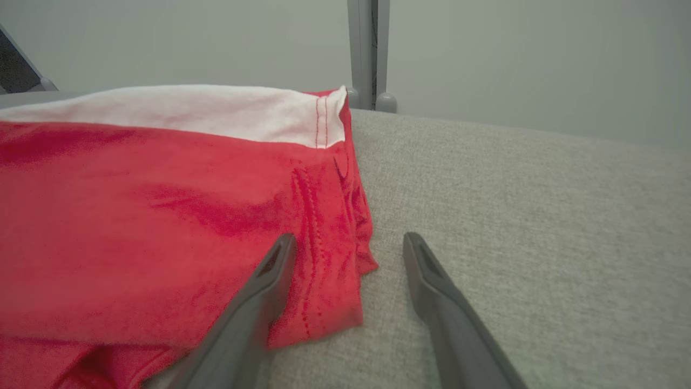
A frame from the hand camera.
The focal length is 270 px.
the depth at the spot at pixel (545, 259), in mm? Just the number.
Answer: 106
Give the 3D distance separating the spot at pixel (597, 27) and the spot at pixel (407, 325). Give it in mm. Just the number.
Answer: 485
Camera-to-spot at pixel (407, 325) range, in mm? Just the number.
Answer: 90
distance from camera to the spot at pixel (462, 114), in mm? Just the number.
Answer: 478
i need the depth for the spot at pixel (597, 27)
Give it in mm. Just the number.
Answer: 330
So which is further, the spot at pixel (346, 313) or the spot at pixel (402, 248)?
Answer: spot at pixel (402, 248)
